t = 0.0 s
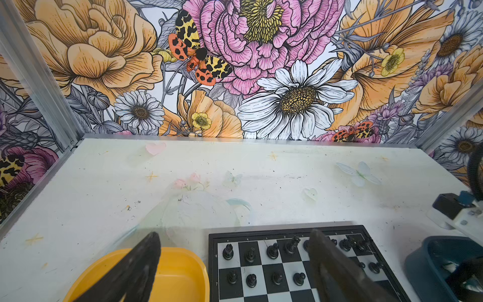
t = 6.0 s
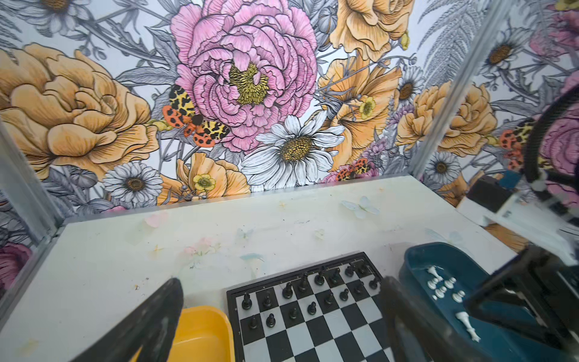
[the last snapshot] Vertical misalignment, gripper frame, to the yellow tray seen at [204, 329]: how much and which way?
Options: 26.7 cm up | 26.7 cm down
26.7 cm down
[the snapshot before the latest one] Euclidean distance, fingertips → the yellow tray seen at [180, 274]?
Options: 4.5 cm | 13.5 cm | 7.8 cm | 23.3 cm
23.3 cm
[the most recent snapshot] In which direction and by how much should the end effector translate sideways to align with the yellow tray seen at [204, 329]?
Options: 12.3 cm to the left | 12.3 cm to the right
12.3 cm to the left
